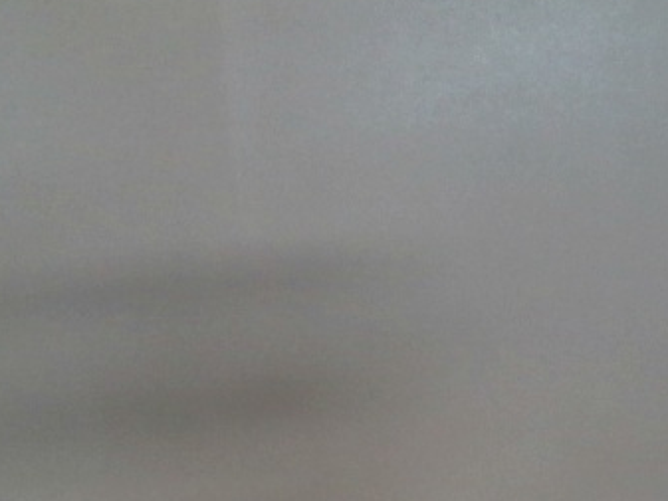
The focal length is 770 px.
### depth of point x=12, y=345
26.1 in

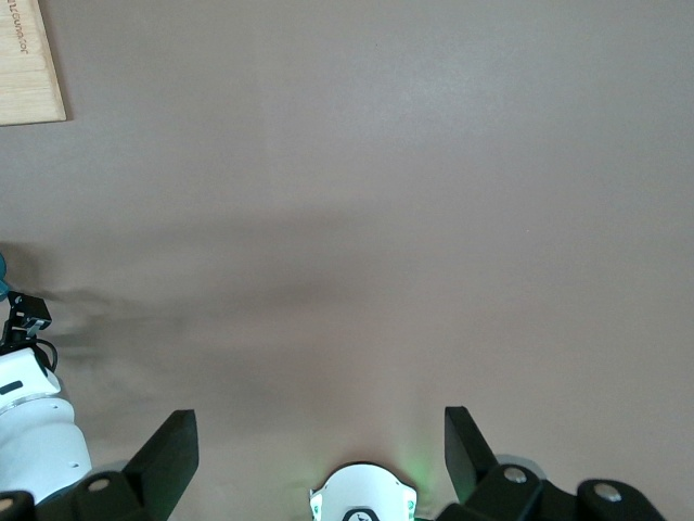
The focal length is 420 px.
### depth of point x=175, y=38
22.1 in

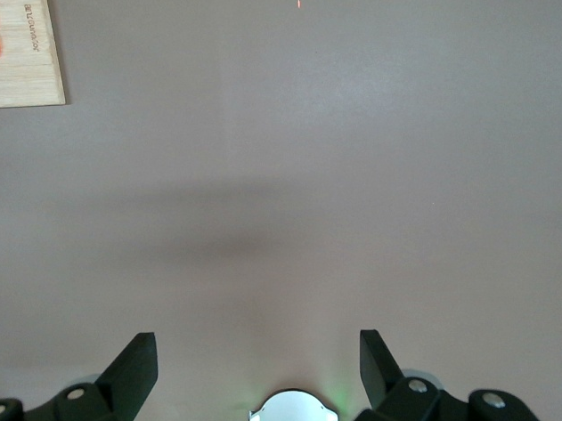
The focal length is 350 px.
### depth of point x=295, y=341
27.7 in

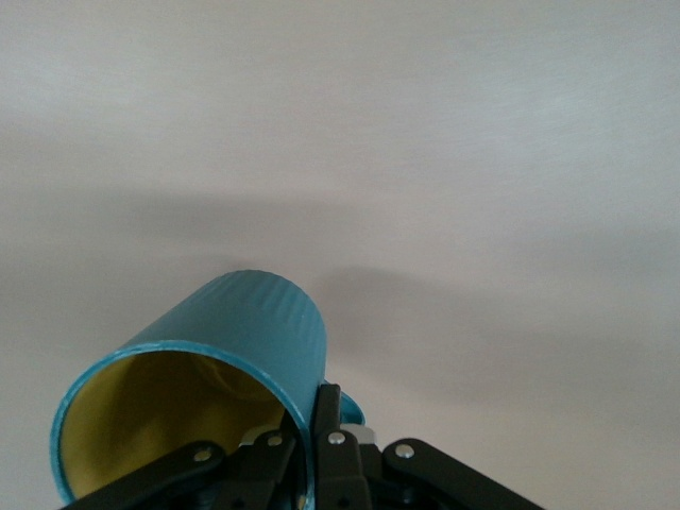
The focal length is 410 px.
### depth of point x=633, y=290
10.8 in

